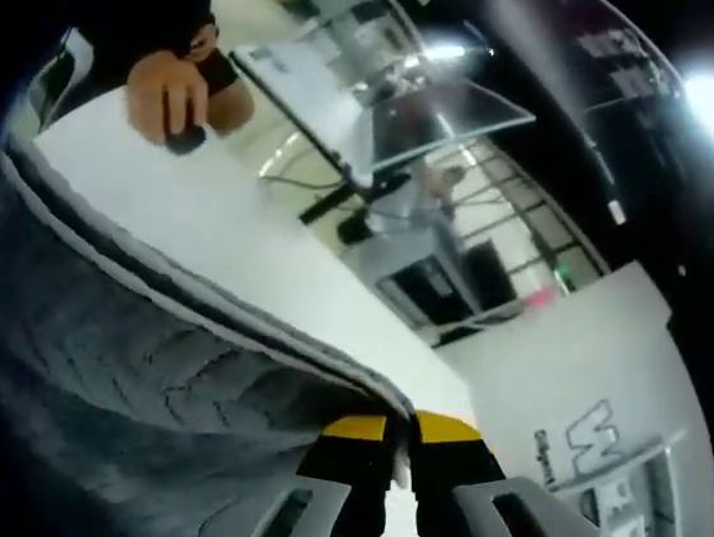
Input: I want to know how far point 525,474 is from the camera.
Output: 151.3 cm
Input: depth of point 372,242 relative to point 169,255, how much more
Output: 219.8 cm
Input: Which is more close to camera, point 544,264 or point 517,71?
Output: point 517,71
Input: How far off is point 372,242 from point 525,474?
Output: 254.3 cm
Input: Let me know the depth of point 390,394.
Output: 9.3 cm
